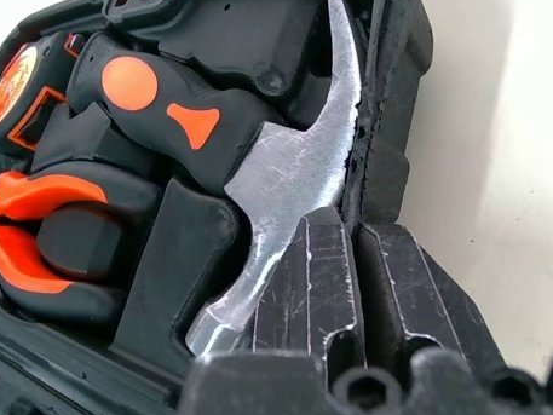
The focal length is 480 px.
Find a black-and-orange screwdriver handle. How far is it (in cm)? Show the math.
Location: (197, 125)
Edge pixels: (145, 146), (192, 71)
Span in the image = sqrt((192 - 145)^2 + (146 - 71)^2) = 89 px
Real span ≈ 2.9 cm
Distance from the camera = focal length * real span / span in the image = 480 * 2.9 / 89 = 15.6 cm
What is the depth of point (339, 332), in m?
0.06
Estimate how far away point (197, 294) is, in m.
0.13
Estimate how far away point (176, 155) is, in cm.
14.9
